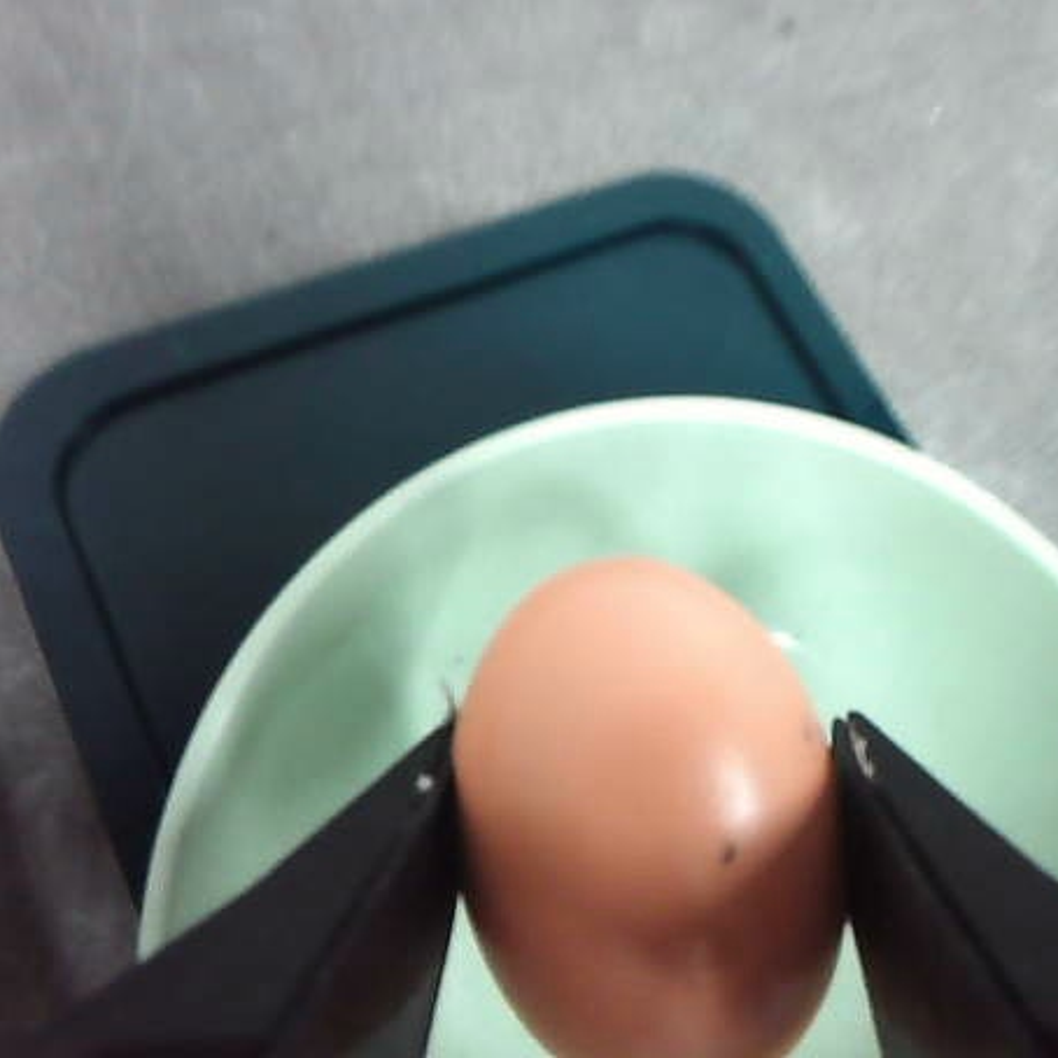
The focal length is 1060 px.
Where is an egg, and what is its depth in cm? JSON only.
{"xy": [649, 800], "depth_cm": 9.5}
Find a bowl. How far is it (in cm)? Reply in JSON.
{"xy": [924, 614], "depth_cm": 16.8}
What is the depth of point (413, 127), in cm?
24.3
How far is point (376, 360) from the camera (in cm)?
21.4
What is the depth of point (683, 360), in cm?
22.9
